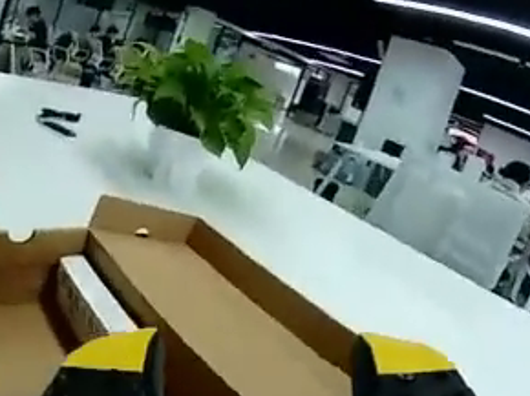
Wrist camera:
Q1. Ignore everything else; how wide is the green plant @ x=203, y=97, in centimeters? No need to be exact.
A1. 18 cm

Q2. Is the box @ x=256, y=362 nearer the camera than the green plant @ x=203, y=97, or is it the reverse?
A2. The box

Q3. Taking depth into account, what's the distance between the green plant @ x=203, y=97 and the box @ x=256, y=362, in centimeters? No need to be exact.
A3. 61 cm

